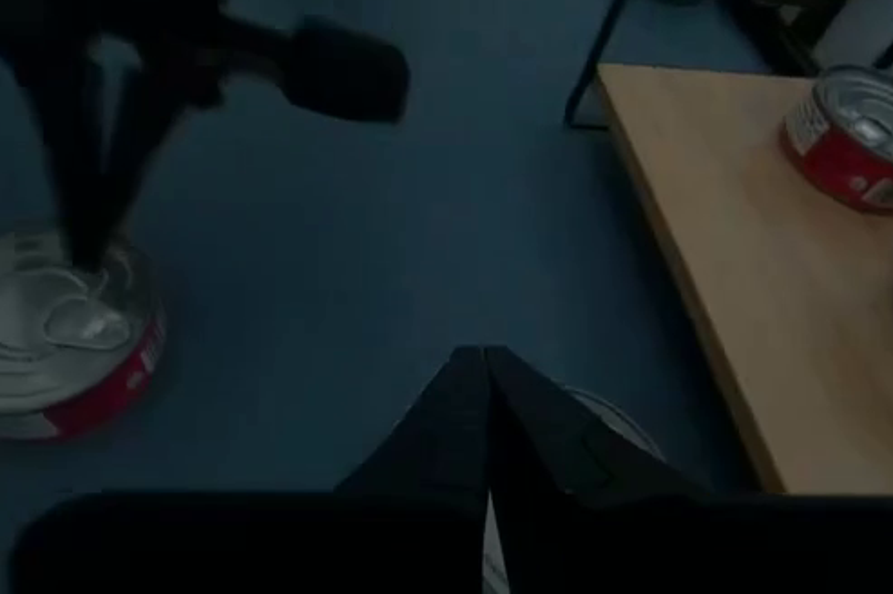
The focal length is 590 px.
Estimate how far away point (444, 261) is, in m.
0.30
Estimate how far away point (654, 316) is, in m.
0.31
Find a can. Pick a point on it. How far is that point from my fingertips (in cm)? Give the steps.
Where the fingertips would meet: pixel (482, 371), depth ≈ 10.9 cm
Can: pixel (28, 334), depth ≈ 20.9 cm
Ahead = object depth − fingertip depth = 20.9 − 10.9 = 10.0 cm
Right of the fingertips ≈ -15.2 cm
Down from the fingertips ≈ 0.4 cm
Distance = √(ahead² + right² + down²) = √(10.0² + (-15.2)² + 0.4²) = 18.2 cm
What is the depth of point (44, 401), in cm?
19.8
